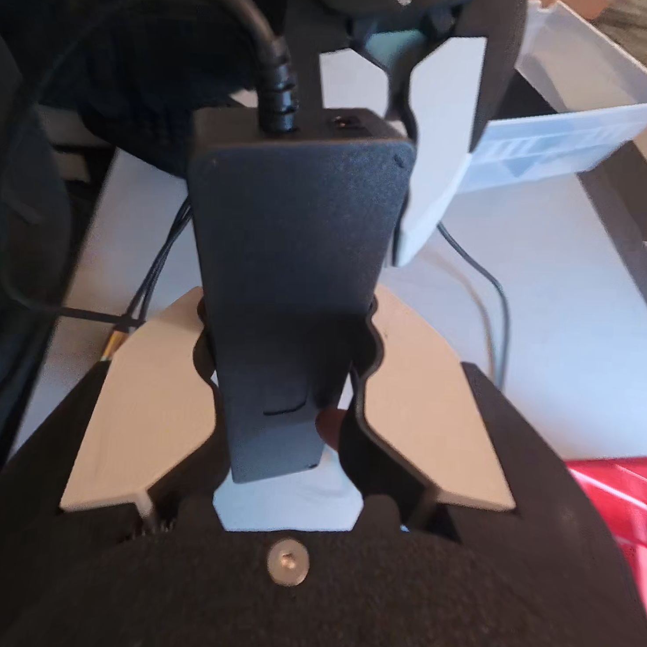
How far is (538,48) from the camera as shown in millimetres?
514

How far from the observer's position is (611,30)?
283.1cm

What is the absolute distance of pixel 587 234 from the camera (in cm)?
44.3

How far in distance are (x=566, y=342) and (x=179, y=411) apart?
0.38m

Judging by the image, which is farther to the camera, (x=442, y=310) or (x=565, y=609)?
(x=442, y=310)

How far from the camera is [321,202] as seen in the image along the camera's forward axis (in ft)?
0.24

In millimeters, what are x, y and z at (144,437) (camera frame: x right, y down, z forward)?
(-36, 23, 69)

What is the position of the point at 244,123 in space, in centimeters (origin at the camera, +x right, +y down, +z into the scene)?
(-1.6, -4.0, 6.8)

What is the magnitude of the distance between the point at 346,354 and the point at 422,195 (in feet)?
0.28

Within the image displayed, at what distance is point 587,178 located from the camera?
0.50m

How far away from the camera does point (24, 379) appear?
0.23 m

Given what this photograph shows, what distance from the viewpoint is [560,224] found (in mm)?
441

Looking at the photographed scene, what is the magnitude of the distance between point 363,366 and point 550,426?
0.903 feet

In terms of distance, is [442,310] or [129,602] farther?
[442,310]

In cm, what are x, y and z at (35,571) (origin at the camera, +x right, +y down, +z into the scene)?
(-4.2, 3.6, 4.9)

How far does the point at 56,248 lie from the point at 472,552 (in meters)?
0.33

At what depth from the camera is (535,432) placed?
0.257 ft

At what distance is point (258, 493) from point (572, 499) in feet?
0.68

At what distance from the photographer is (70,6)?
0.829 ft

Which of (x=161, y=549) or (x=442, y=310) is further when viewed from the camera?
(x=442, y=310)

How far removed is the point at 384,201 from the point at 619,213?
0.54 m
